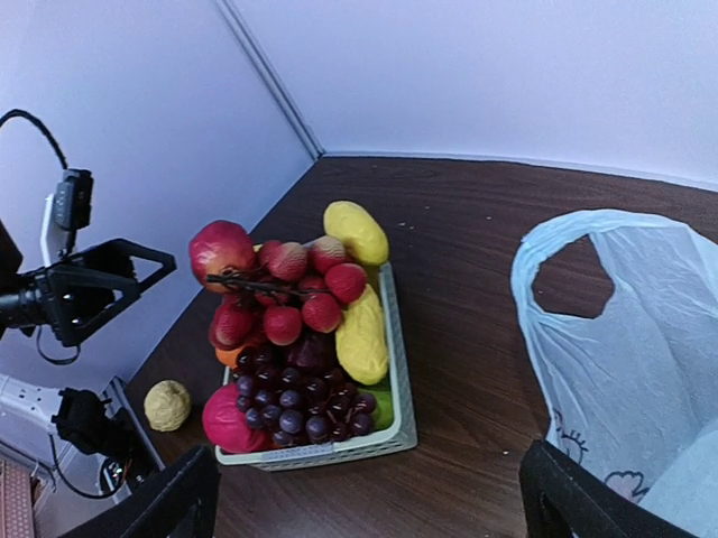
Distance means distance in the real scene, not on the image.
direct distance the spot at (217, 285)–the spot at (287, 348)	9.2 centimeters.
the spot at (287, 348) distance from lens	36.3 centimeters.
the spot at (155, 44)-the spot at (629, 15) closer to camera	The spot at (629, 15).
